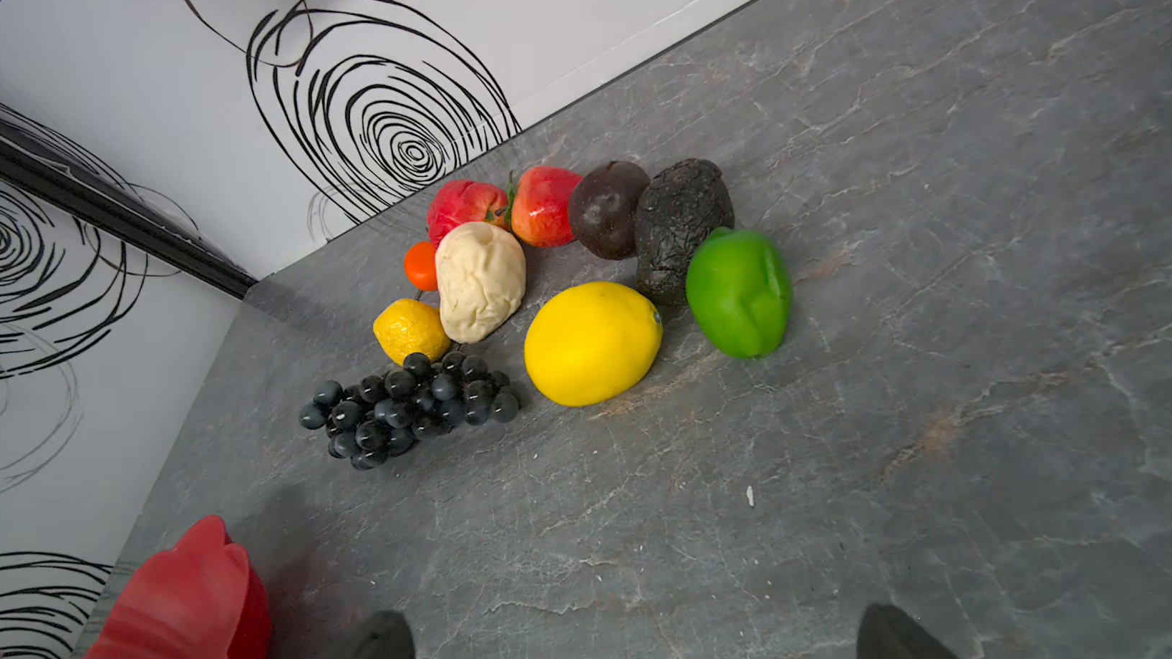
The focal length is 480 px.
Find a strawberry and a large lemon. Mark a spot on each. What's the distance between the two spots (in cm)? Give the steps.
Strawberry: pixel (541, 226), depth ≈ 36.6 cm
Large lemon: pixel (593, 339), depth ≈ 25.7 cm
Gap in the image plane ≈ 9.7 cm
Depth gap = 36.6 - 25.7 = 10.9 cm
Total distance = √(gap in the image plane² + depth gap²) = √(9.7² + 10.9²) = 14.6 cm
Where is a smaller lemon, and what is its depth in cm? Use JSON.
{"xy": [407, 328], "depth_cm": 37.8}
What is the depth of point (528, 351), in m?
0.279
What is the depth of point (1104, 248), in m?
0.204
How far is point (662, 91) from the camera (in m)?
0.419
